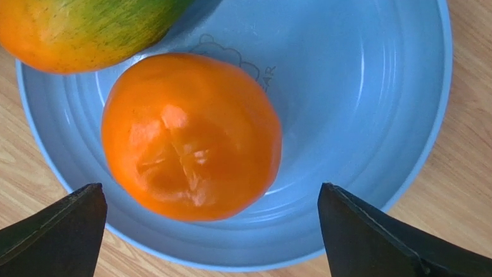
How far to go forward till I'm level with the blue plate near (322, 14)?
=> 8.9 centimeters
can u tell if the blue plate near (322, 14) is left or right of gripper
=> right
